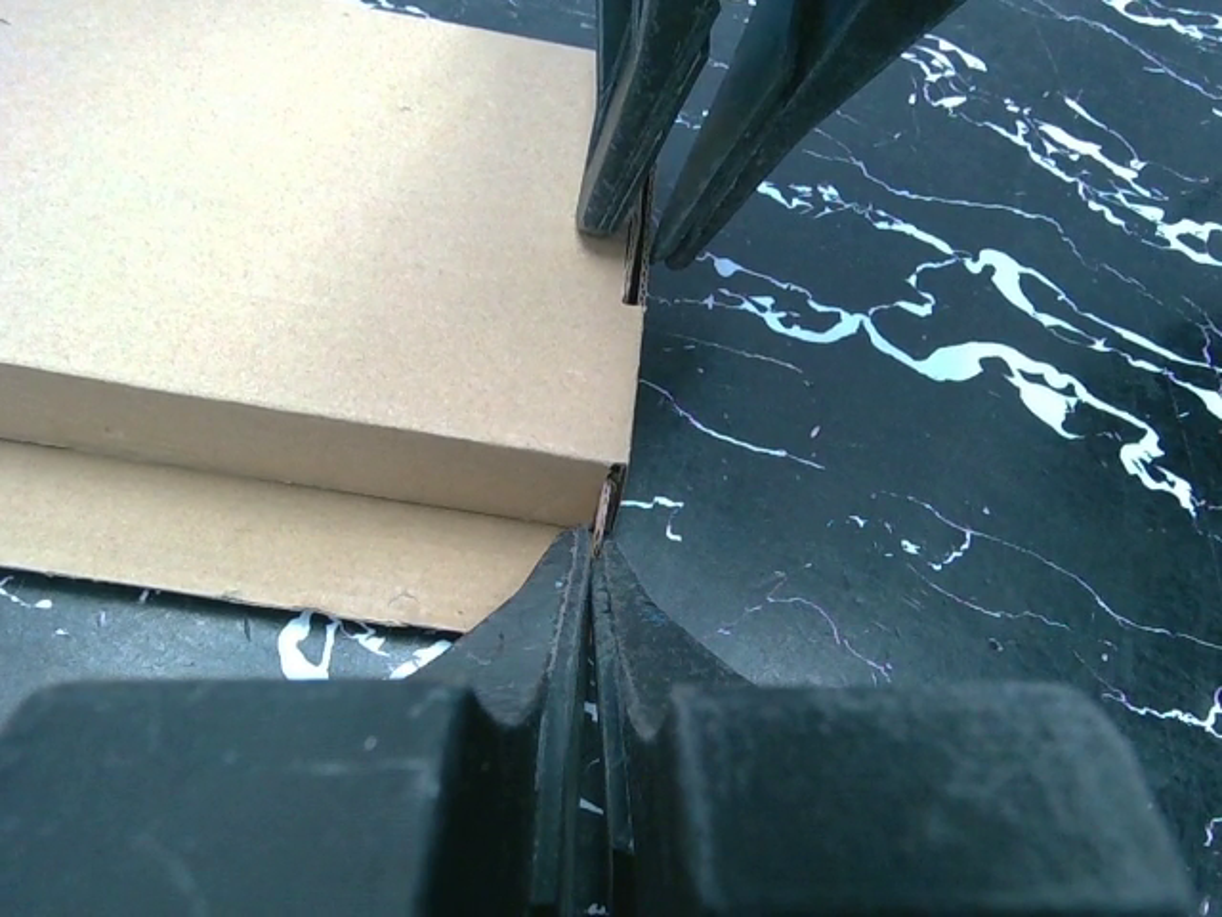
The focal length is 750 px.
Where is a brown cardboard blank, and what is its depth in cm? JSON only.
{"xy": [197, 533], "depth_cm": 15.0}
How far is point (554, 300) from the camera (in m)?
0.158
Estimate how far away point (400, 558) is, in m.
0.154
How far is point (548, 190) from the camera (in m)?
0.175
